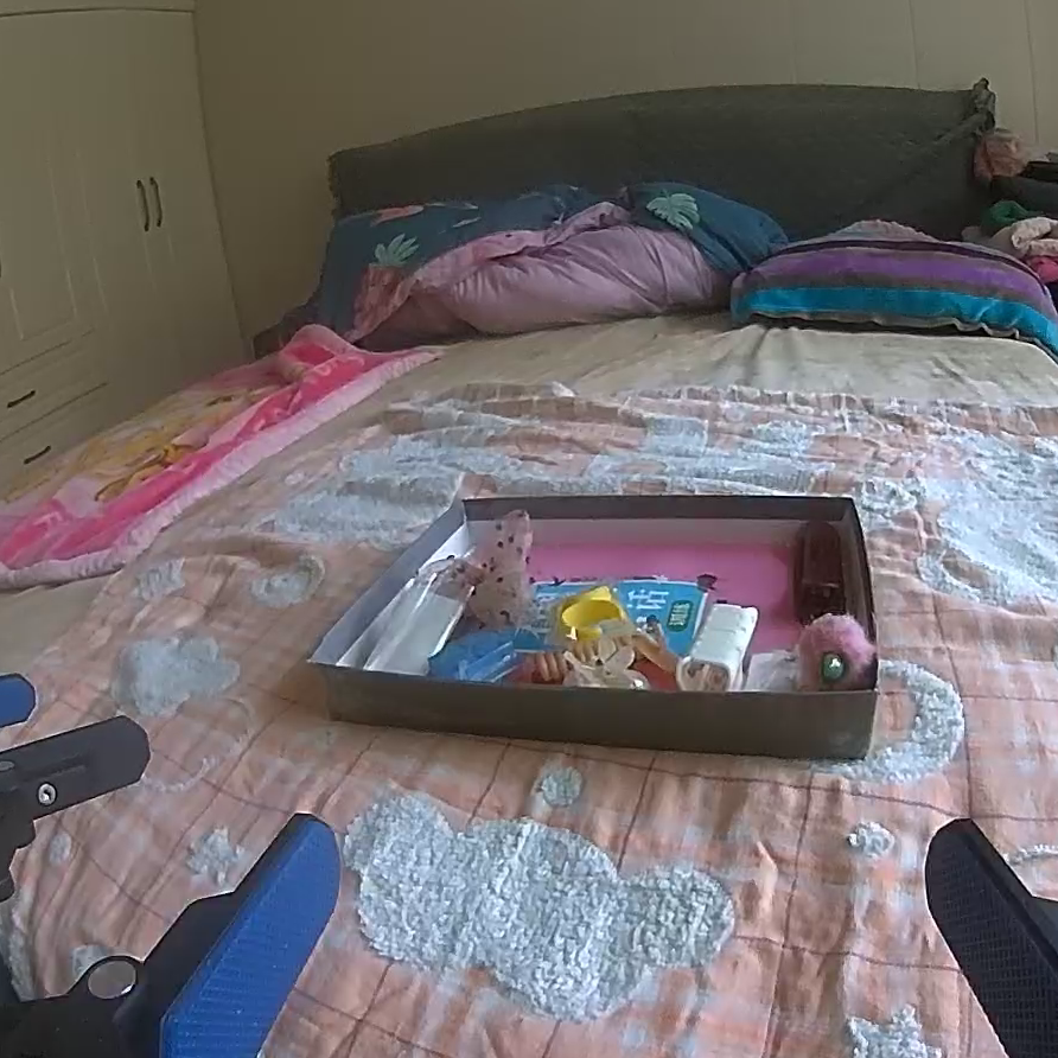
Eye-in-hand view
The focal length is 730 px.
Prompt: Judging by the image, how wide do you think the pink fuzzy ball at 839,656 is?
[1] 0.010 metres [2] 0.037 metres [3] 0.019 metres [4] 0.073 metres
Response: 2

